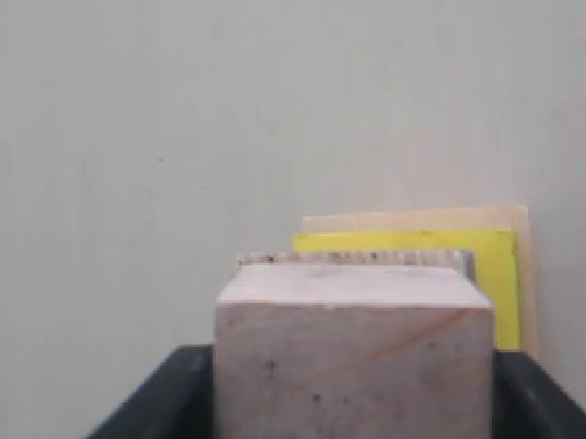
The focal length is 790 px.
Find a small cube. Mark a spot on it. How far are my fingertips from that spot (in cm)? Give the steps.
Where the fingertips would meet: pixel (361, 408), depth ≈ 12.0 cm
Small cube: pixel (355, 368), depth ≈ 10.7 cm
Ahead = object depth − fingertip depth = 10.7 − 12.0 = -1.3 cm
Right of the fingertips ≈ -0.1 cm
Down from the fingertips ≈ -0.9 cm
Distance = √(ahead² + right² + down²) = √((-1.3)² + (-0.1)² + (-0.9)²) = 1.6 cm
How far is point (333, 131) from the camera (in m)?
0.363
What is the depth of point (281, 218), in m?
0.364
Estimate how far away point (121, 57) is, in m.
0.388
